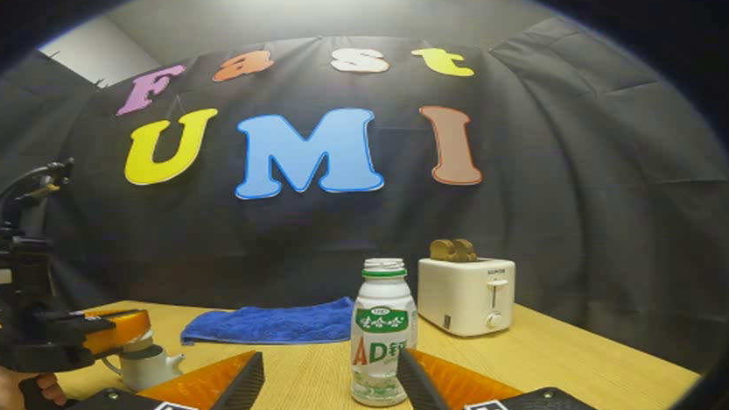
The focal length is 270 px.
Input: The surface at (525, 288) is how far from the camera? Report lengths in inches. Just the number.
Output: 24.9
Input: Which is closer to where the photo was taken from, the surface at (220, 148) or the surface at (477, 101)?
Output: surface at (220, 148)
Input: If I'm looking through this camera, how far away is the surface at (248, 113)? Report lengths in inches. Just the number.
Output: 25.3
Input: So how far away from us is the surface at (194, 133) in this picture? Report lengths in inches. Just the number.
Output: 24.2
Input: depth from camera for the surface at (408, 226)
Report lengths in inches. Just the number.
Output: 24.7
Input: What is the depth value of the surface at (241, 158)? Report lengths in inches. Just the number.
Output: 23.9
